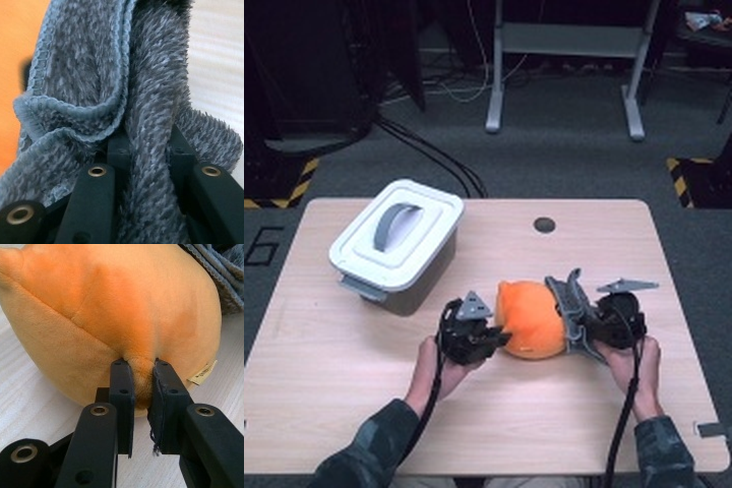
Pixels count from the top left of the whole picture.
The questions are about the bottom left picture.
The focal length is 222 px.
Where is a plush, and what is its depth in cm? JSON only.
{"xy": [108, 315], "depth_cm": 10.4}
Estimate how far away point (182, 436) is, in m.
0.076
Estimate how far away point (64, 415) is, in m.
0.160
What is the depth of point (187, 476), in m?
0.072
